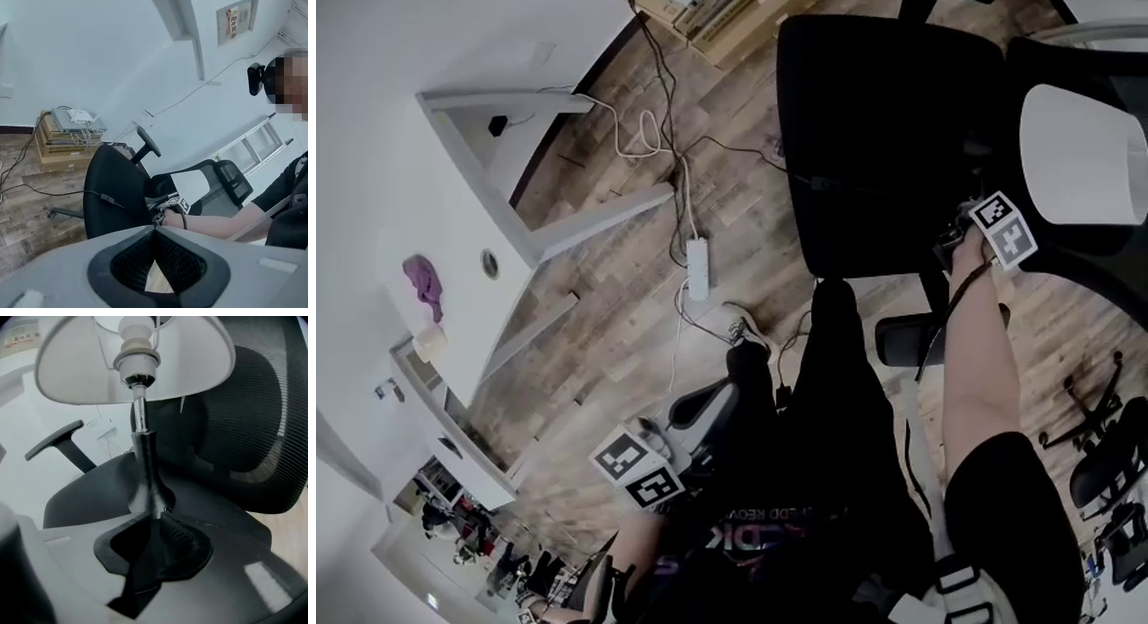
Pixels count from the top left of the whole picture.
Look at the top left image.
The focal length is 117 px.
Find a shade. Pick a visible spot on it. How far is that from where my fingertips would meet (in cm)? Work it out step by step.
Where the fingertips would meet: at (160, 222), depth ≈ 11.0 cm
Shade: at (197, 188), depth ≈ 58.8 cm
Ahead = object depth - fingertip depth = 58.8 - 11.0 = 47.8 cm
Right of the fingertips ≈ 23.1 cm
Down from the fingertips ≈ 4.6 cm
Total distance = √(ahead² + right² + down²) = √(47.8² + 23.1² + 4.6²) = 53.3 cm
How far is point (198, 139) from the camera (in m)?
1.367
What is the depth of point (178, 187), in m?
0.595
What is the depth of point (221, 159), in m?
1.269
